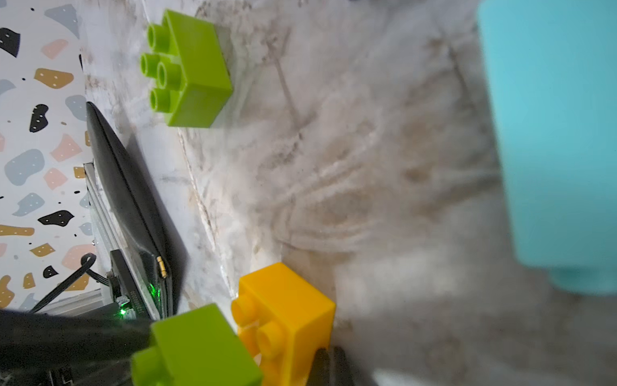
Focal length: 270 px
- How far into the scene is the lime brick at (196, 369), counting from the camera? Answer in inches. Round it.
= 3
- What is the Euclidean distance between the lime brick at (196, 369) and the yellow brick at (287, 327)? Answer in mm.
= 26
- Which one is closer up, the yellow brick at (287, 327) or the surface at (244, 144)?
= yellow brick at (287, 327)
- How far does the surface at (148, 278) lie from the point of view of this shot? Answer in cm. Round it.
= 21
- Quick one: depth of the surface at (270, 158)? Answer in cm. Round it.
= 11
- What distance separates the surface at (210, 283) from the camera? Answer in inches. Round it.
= 7
